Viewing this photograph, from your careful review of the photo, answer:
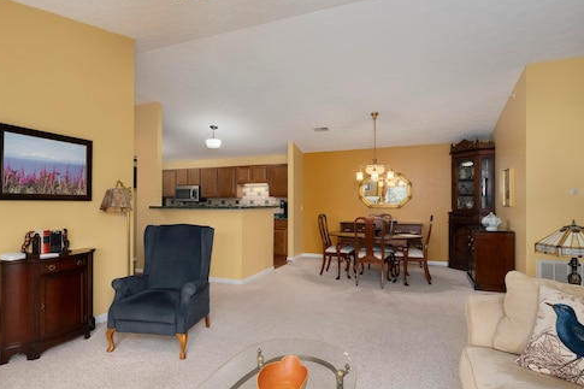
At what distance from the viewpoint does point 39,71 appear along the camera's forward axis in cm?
259

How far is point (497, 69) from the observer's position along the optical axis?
419 centimetres

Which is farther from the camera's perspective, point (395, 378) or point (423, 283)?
point (423, 283)

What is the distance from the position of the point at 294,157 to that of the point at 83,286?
5054mm

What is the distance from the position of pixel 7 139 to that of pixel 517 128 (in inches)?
210

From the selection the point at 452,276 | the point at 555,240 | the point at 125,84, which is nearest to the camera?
the point at 555,240

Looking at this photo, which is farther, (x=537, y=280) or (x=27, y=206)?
(x=27, y=206)

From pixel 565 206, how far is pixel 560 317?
2.75m

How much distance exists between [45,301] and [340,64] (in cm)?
385

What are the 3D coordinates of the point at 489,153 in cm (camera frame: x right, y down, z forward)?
(326, -69, 605)

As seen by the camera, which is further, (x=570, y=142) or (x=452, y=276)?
(x=452, y=276)

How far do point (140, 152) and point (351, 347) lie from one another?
13.5ft

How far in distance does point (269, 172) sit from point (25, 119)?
5.24 meters

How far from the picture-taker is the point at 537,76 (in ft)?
13.1

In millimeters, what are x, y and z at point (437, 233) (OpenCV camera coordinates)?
(2822, 759, 7016)

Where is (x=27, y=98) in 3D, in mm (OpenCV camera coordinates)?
(-2146, -780, 2505)

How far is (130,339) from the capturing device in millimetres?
2784

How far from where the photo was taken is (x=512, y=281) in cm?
196

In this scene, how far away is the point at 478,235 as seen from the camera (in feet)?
15.7

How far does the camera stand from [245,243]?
4.89m

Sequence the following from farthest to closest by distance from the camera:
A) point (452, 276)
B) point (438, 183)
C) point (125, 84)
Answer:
point (438, 183), point (452, 276), point (125, 84)

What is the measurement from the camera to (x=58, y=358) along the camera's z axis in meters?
2.35

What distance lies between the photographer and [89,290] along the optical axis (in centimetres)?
278
